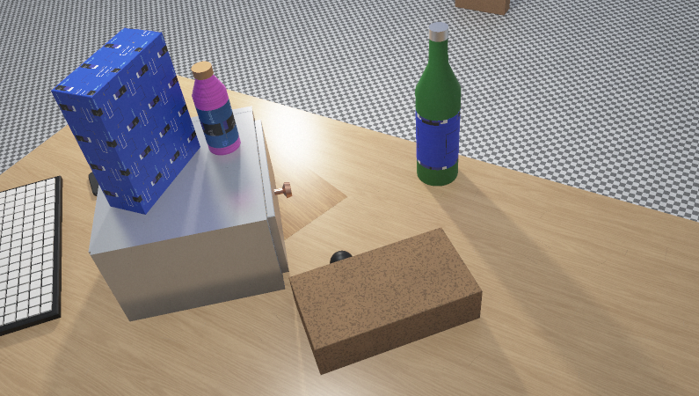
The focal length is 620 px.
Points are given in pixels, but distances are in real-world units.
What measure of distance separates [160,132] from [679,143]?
6.727 ft

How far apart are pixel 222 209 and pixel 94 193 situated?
0.42 m

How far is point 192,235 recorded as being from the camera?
87.6 cm

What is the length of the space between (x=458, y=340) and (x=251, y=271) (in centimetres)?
32.6

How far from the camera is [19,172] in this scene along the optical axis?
50.17 inches

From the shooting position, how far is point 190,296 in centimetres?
96.4

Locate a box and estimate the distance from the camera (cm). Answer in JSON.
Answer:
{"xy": [384, 299], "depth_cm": 88.2}

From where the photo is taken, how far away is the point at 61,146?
132.6 cm

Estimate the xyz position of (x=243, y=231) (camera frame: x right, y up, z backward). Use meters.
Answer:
(-0.152, -0.047, -0.889)

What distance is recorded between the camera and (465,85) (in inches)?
105.81

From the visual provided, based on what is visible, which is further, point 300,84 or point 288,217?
point 300,84

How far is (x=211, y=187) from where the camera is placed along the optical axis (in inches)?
37.15

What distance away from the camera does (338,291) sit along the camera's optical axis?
899 mm

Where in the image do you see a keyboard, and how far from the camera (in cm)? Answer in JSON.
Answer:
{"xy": [22, 260], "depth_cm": 107.5}

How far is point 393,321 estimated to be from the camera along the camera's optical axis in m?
0.85

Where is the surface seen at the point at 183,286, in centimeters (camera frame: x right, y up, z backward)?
(-25.4, -13.5, -94.5)

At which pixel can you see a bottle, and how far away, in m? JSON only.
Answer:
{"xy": [214, 110], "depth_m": 0.935}

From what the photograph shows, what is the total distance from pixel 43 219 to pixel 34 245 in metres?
0.07

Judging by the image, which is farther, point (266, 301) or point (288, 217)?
point (288, 217)

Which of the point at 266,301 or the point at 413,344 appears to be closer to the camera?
the point at 413,344
